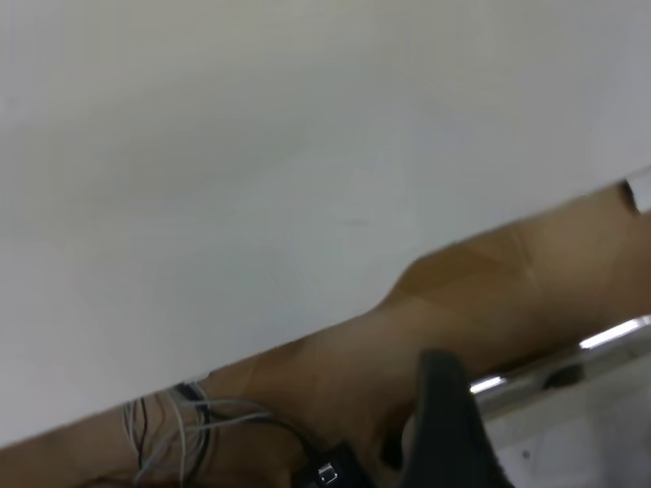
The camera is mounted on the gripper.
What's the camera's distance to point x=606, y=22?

Somewhere near 470 millimetres.

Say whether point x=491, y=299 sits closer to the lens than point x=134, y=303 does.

no

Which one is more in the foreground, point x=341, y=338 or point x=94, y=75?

Point x=94, y=75, I think.

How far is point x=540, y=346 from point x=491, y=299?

Around 137 millimetres, point to point.

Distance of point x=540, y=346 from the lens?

It's roughly 1307 millimetres from the lens.

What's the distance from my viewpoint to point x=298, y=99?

Looks like 455 millimetres.

